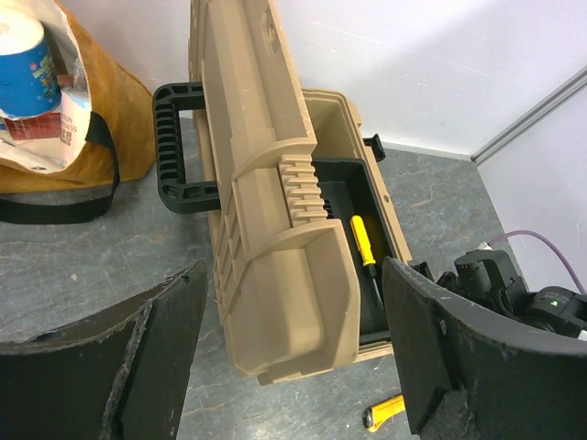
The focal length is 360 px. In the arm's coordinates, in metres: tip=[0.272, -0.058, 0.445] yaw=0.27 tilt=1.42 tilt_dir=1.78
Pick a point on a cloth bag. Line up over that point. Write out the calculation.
Cloth bag: at (116, 153)
Spot straight below the gripper: (258, 306)
Gap right in the image ≈ -0.133 m
Gap up in the image ≈ 0.232 m
Image right, in the arm's axes = (cos(yaw), sin(yaw)) = (cos(0.27), sin(0.27)) = (0.964, 0.267)
Image up, in the arm's axes = (-sin(yaw), cos(yaw)) = (-0.267, 0.964)
Move = gap right × image right + gap up × image up = -0.133 × (0.964, 0.267) + 0.232 × (-0.267, 0.964) = (-0.190, 0.188) m
Goal = tip + move = (0.272, -0.058) + (-0.190, 0.188) = (0.082, 0.130) m
Length of the move = √((-0.190)² + 0.188²) = 0.267 m
Lined up before the move (within 0.02 m)? 0.267 ≥ 0.02, so no
